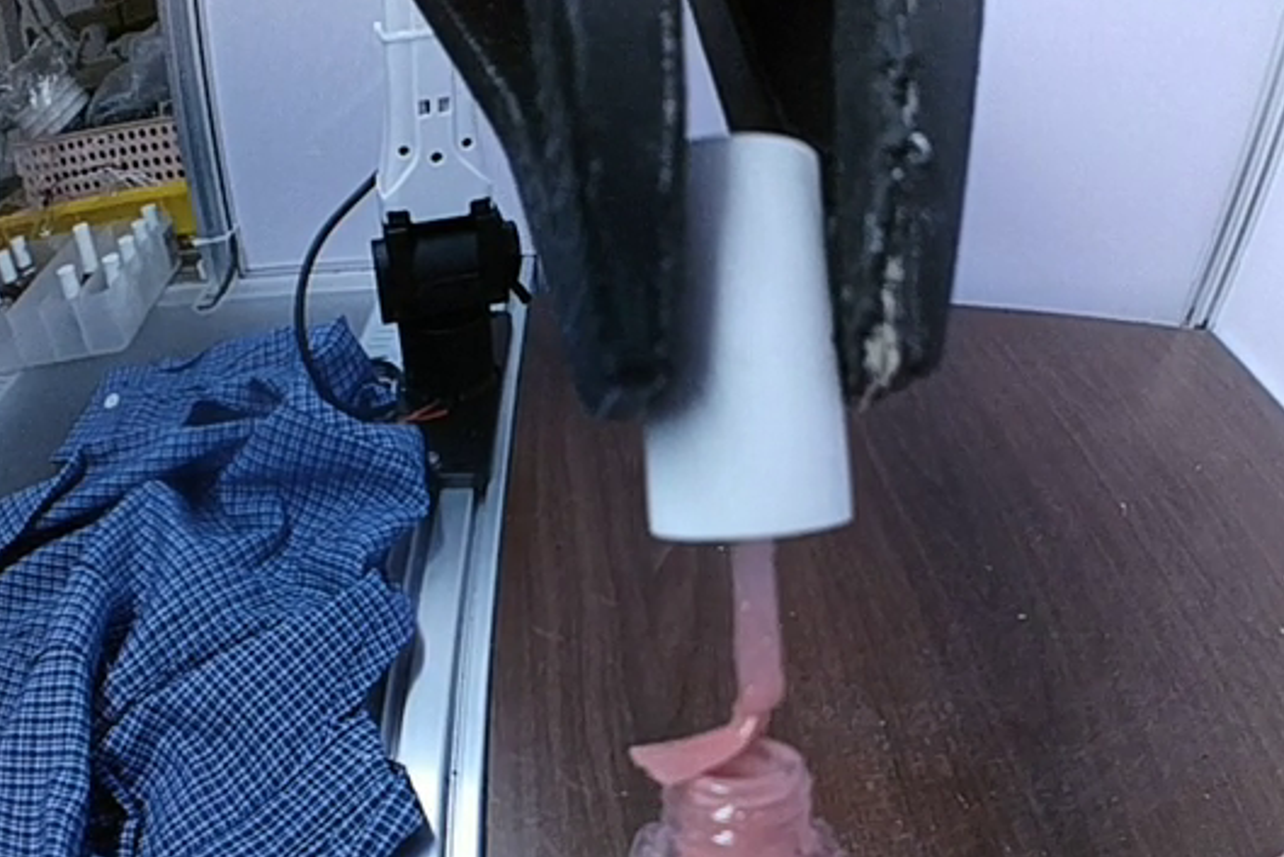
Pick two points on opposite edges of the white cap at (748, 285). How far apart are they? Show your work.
Real span ≈ 2.9 cm
Opposite edges: (748, 134), (748, 537)
Span in pixels = 537 − 134 = 403 px
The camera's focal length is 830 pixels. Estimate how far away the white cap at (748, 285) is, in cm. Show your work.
Depth = focal length × real span ÷ span in pixels = 830 × 2.9 ÷ 403 = 6.0 cm
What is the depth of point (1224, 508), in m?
0.544
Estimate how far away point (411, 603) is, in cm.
40.9
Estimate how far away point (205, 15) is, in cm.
49.3
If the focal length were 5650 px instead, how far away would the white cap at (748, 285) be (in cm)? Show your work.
Depth = focal length × real span ÷ span in pixels = 5650 × 2.9 ÷ 403 = 40.7 cm
